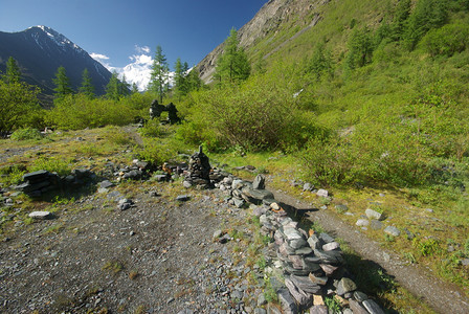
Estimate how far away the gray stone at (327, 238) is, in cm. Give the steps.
Edges: (320, 233), (331, 242)
Physical size ~ 28.7 cm
Apparent size = sqrt((331 - 320)**2 + (242 - 233)**2) = 14 px
Focal length ~ 180 px
Depth = focal length * physical size / apparent size = 180 * 28.7 / 14 = 369.0 cm
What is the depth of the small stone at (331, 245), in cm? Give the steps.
Edges: (322, 248), (339, 244)
Physical size ~ 31.8 cm
Apparent size = sqrt((339 - 322)**2 + (248 - 244)**2) = 17 px
Depth = focal length * physical size / apparent size = 180 * 31.8 / 17 = 336.7 cm
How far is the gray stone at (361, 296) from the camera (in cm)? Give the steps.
Edges: (353, 292), (367, 299)
Physical size ~ 22.9 cm
Apparent size = sqrt((367 - 353)**2 + (299 - 292)**2) = 16 px
Depth = focal length * physical size / apparent size = 180 * 22.9 / 16 = 257.6 cm
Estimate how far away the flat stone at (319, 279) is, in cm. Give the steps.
Edges: (308, 277), (327, 281)
Physical size ~ 32.4 cm
Apparent size = sqrt((327 - 308)**2 + (281 - 277)**2) = 19 px
Depth = focal length * physical size / apparent size = 180 * 32.4 / 19 = 306.9 cm
